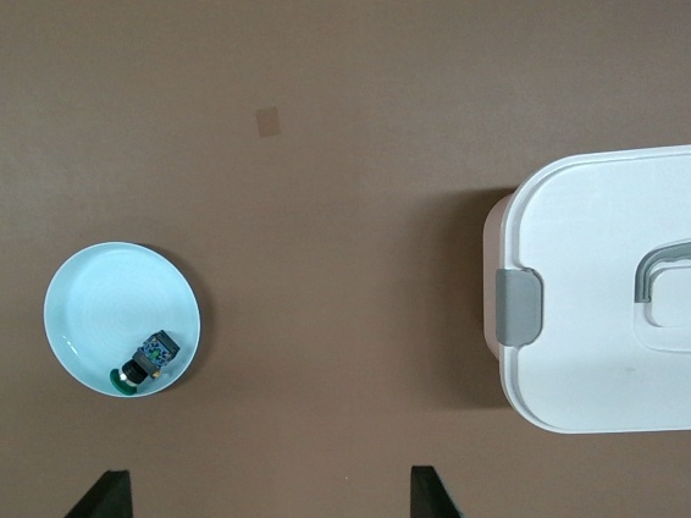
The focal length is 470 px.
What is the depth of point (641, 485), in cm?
57.6
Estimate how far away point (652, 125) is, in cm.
50.5
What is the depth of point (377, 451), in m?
0.584
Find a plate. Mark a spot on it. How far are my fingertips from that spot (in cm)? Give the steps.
Where the fingertips would meet: pixel (274, 477), depth ≈ 16.4 cm
Plate: pixel (114, 293), depth ≈ 56.3 cm
Ahead = object depth - fingertip depth = 56.3 - 16.4 = 39.9 cm
Right of the fingertips ≈ -21.6 cm
Down from the fingertips ≈ -6.8 cm
Straight-line distance = √(ahead² + right² + down²) = √(39.9² + (-21.6)² + (-6.8)²) = 45.9 cm
